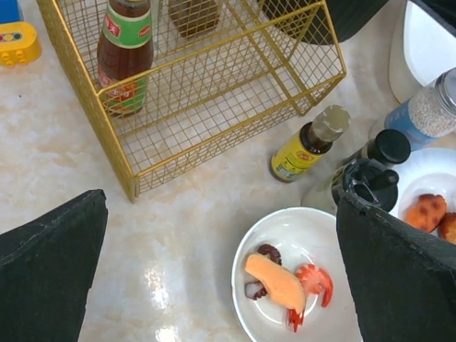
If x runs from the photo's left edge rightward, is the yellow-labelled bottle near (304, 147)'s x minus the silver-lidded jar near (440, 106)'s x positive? no
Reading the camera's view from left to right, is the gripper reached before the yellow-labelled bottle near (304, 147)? yes
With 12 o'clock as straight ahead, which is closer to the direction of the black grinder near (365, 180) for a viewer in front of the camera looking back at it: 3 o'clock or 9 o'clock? 9 o'clock
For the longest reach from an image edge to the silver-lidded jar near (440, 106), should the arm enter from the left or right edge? left
